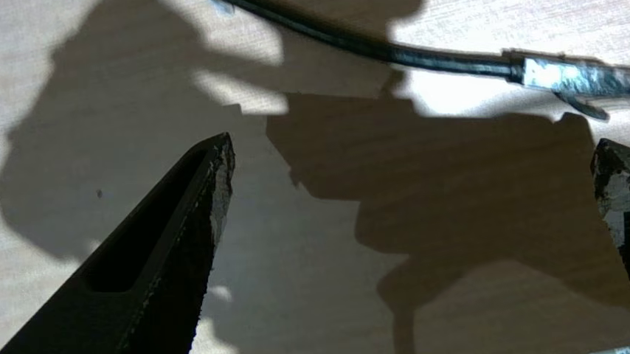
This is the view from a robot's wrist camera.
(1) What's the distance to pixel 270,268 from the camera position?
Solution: It's roughly 0.161 m from the lens.
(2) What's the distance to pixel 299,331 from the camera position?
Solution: It's roughly 0.165 m from the lens.
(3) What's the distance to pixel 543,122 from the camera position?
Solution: It's roughly 0.134 m from the lens.
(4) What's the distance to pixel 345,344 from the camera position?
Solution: It's roughly 0.162 m from the lens.
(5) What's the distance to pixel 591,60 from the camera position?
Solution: It's roughly 0.127 m from the lens.
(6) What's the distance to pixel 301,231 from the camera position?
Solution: It's roughly 0.157 m from the lens.
